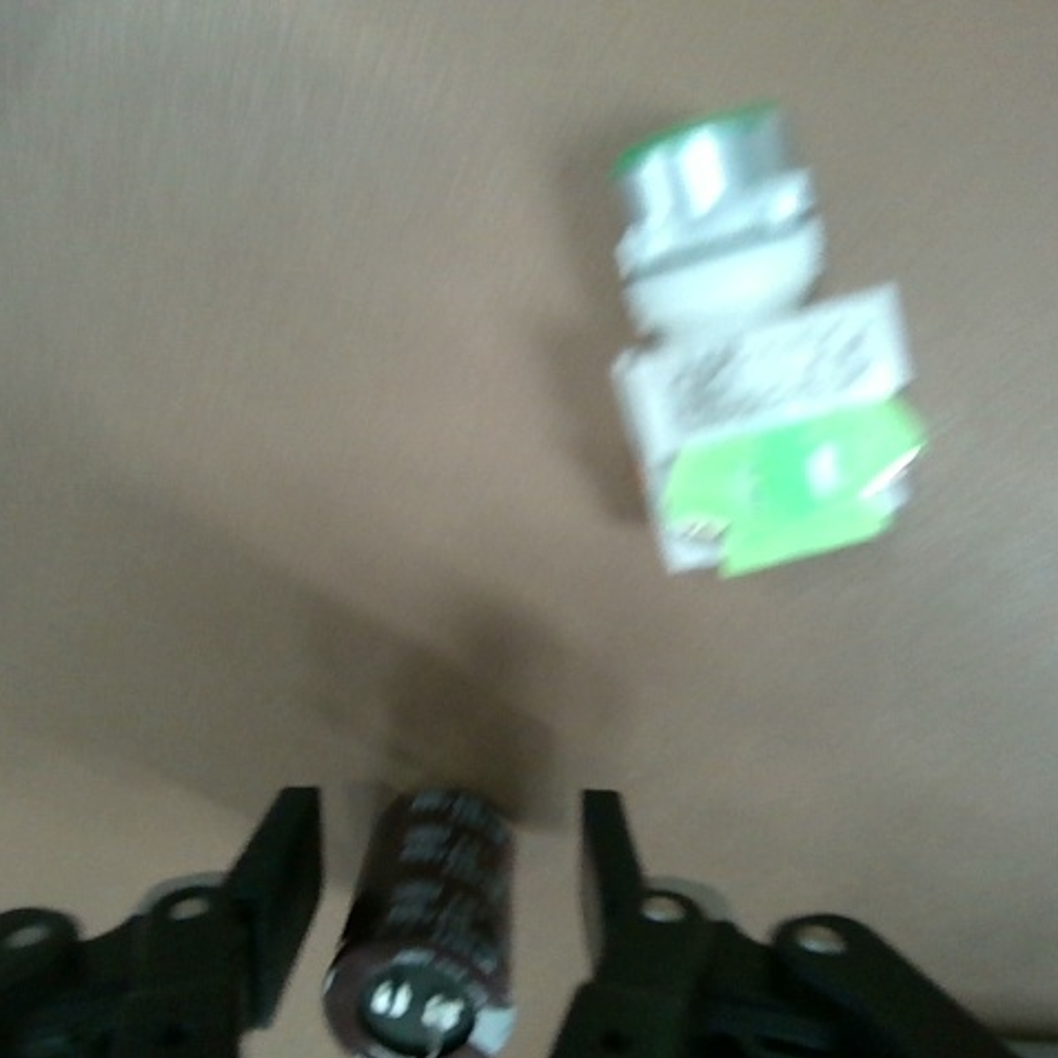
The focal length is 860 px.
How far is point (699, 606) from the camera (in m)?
0.159
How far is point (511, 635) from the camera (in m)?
0.162
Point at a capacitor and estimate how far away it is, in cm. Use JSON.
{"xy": [429, 932], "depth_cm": 13.3}
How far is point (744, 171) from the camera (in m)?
0.113
